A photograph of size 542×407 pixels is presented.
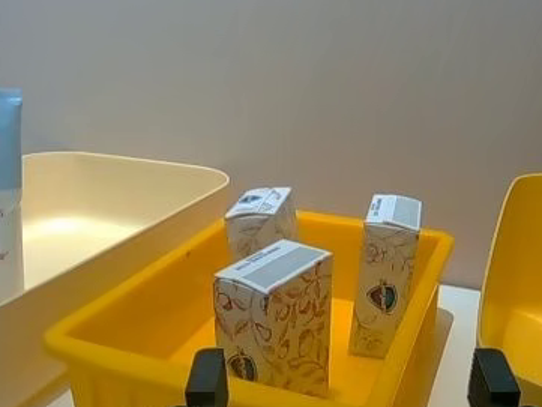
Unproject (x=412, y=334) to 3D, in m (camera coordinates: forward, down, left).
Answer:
(0.302, 0.069, -0.074)

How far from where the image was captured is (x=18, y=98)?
0.404 meters

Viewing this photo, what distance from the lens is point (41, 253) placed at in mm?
592

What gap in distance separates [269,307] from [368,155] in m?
0.271

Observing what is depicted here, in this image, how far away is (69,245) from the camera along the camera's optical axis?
608 millimetres

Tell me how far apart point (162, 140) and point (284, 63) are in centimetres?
15.6

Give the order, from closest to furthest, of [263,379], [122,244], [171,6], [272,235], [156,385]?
1. [156,385]
2. [263,379]
3. [272,235]
4. [122,244]
5. [171,6]

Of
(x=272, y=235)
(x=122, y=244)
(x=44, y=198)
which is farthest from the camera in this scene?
(x=44, y=198)

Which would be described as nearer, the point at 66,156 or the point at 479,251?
the point at 479,251

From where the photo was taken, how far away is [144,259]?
432 millimetres

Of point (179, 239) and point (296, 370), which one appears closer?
point (296, 370)

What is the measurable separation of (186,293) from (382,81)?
0.780ft

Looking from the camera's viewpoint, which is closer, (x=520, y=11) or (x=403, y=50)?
(x=520, y=11)

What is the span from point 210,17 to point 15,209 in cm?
24.8

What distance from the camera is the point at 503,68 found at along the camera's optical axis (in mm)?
453

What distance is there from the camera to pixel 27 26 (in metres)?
0.637

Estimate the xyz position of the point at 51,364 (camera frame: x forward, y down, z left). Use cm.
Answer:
(36.6, 9.9, 13.5)

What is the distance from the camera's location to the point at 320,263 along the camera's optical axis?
313 millimetres

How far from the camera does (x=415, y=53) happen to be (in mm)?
478

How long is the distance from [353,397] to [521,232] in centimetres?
18.7

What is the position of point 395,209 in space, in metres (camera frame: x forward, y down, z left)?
(0.391, 0.004, -0.083)

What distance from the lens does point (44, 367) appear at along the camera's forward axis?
35.9 cm
